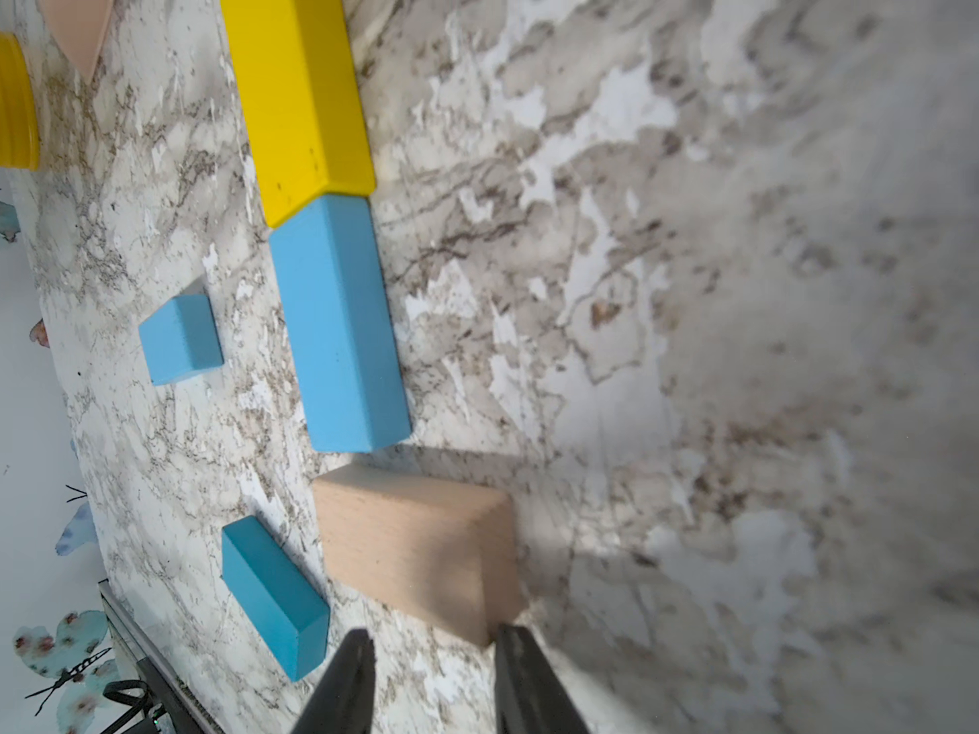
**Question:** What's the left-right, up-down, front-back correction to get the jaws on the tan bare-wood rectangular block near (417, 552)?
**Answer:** 2mm to the left, 13mm up, 15mm forward

